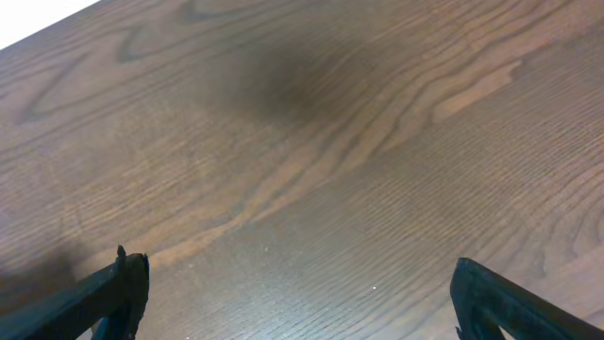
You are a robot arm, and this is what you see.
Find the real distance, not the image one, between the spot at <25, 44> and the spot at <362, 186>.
45.4 cm
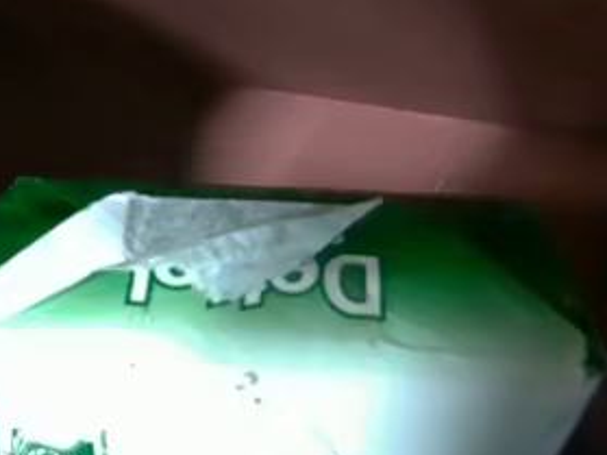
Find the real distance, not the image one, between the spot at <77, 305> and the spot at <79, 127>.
8.3 cm
